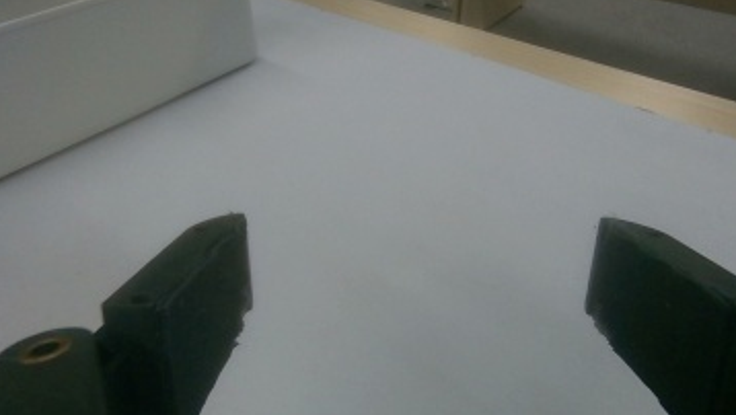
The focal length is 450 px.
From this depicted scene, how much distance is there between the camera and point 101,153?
332mm

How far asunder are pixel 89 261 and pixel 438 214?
207 mm

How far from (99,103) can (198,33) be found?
0.307 feet

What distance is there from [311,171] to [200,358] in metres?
0.235

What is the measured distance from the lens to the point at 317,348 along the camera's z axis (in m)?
0.215

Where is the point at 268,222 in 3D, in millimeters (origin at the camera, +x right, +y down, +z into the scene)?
(-61, 10, 275)

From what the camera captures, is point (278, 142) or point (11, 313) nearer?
point (11, 313)

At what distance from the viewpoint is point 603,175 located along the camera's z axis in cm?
29.0

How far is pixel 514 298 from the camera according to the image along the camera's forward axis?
228 mm

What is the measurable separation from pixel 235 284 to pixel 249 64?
0.370 metres

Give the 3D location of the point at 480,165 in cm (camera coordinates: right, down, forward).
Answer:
(7.7, -2.9, 30.3)

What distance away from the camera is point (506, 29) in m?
1.992

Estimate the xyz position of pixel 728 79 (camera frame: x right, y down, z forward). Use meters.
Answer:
(1.319, -0.470, 1.591)

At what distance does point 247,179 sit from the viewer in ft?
0.996

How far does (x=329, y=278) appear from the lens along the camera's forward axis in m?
0.243

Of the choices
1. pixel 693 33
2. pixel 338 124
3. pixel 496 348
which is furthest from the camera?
pixel 693 33

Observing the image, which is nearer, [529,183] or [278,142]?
[529,183]

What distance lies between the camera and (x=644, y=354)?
81 millimetres

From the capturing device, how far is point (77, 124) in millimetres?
328

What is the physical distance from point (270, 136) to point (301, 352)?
0.179 m

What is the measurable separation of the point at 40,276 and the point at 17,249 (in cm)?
3.1

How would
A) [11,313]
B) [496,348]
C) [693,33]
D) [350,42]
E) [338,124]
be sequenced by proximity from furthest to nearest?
[693,33], [350,42], [338,124], [11,313], [496,348]

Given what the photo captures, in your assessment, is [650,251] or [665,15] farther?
[665,15]
